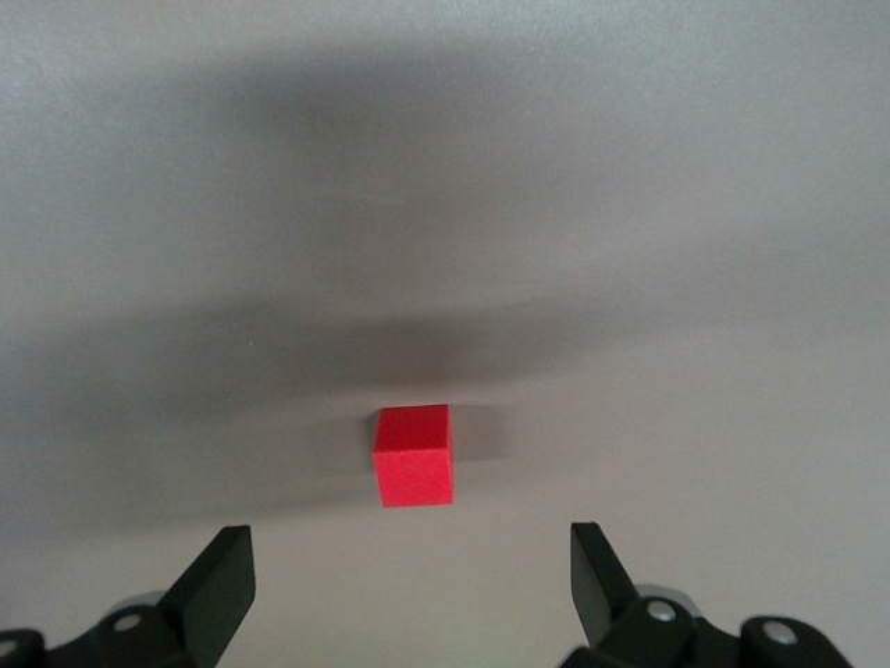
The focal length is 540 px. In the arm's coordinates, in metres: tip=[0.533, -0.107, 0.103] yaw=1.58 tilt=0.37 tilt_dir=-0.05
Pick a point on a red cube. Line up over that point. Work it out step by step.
Red cube: at (412, 448)
Going straight down, the gripper lands at: (428, 353)
Gap right in the picture ≈ -0.007 m
Gap up in the picture ≈ -0.033 m
Picture right, in the arm's axes = (cos(yaw), sin(yaw)) = (cos(1.58), sin(1.58)) = (-0.009, 1.000)
Picture up, in the arm's axes = (-sin(yaw), cos(yaw)) = (-1.000, -0.009)
Move = gap right · picture right + gap up · picture up = -0.007 · (-0.009, 1.000) + (-0.033) · (-1.000, -0.009) = (0.033, -0.007) m
New position = tip + move = (0.533, -0.107) + (0.033, -0.007) = (0.566, -0.114) m
Length of the move = √(0.033² + (-0.007)²) = 0.034 m
Lined up already (within 0.02 m)? 0.034 ≥ 0.02, so no
